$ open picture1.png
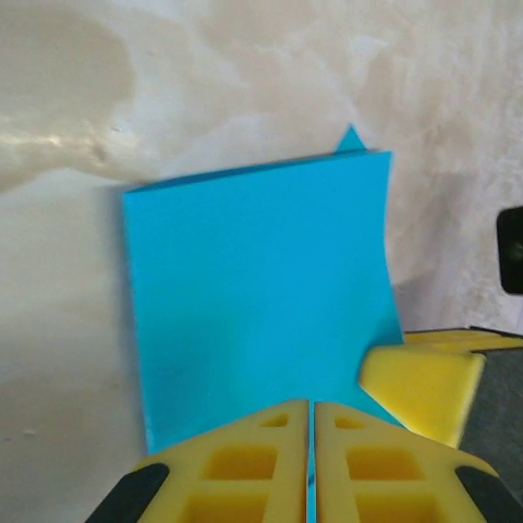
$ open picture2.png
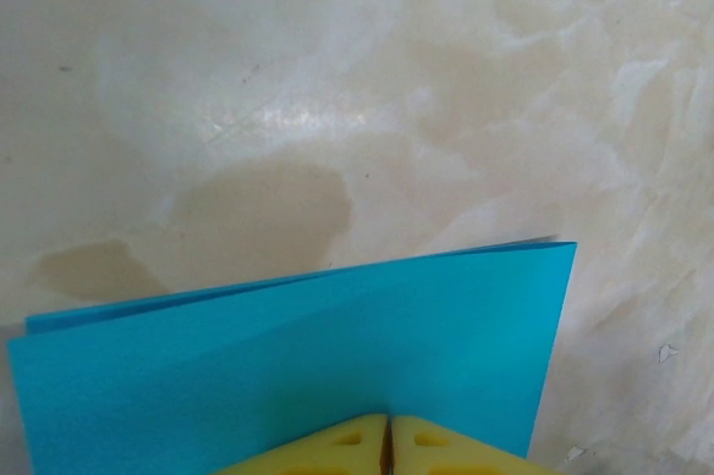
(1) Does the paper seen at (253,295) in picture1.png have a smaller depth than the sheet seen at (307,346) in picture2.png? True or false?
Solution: false
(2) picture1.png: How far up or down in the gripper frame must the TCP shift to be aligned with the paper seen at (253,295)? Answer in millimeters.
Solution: up by 18
